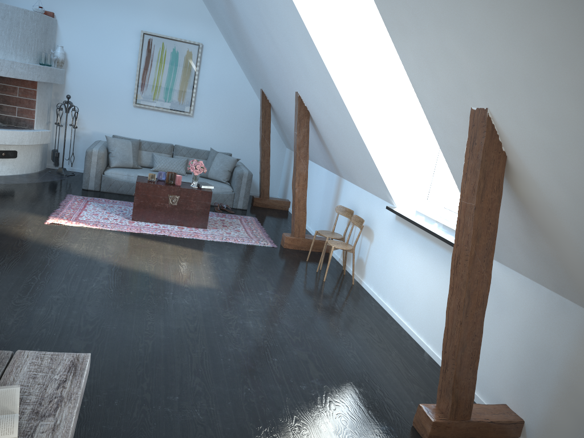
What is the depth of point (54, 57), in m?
7.546
